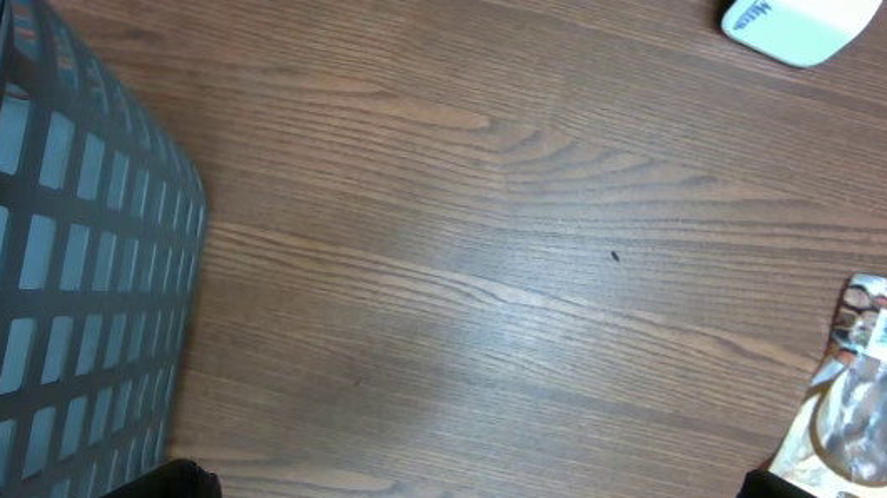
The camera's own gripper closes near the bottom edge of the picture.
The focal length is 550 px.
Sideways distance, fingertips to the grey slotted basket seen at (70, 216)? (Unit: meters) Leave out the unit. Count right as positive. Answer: -0.155
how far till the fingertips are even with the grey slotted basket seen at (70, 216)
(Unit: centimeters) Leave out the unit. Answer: 13.0
